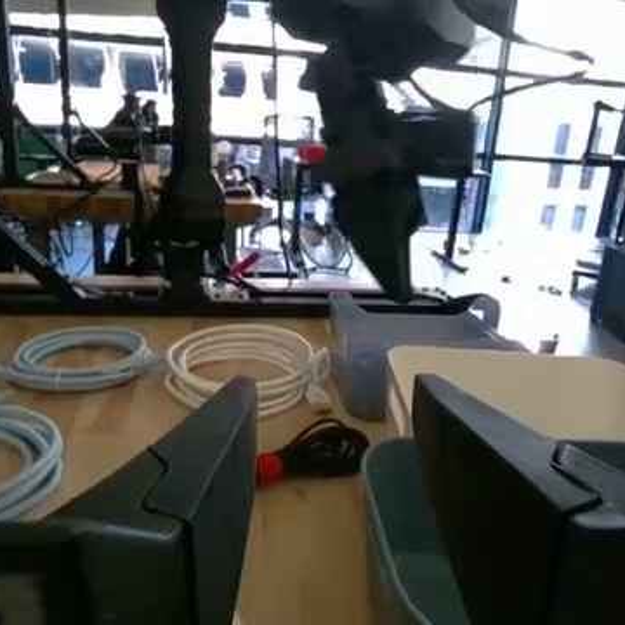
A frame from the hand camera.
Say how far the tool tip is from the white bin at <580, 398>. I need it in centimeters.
41.5
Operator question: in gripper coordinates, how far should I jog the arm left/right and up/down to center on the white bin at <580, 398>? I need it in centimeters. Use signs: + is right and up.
(22.1, -17.2)
